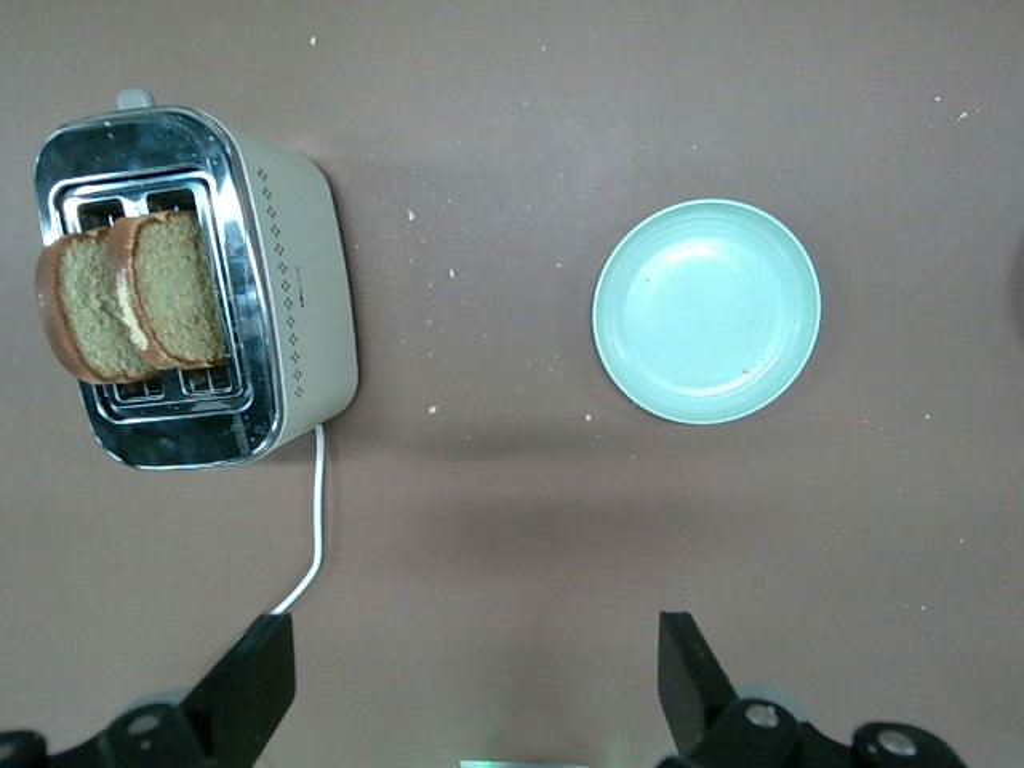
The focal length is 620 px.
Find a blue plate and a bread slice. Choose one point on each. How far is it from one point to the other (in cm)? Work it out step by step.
Blue plate: pixel (709, 296), depth ≈ 55.9 cm
Bread slice: pixel (162, 279), depth ≈ 39.6 cm
Gap across the image ≈ 40.2 cm
Depth gap = 55.9 − 39.6 = 16.3 cm
Total distance = √(gap across the image² + depth gap²) = √(40.2² + 16.3²) = 43.4 cm
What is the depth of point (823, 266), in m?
0.551
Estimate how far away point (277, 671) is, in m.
0.142
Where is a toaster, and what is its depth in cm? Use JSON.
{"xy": [144, 159], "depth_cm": 40.5}
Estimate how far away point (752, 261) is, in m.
0.548
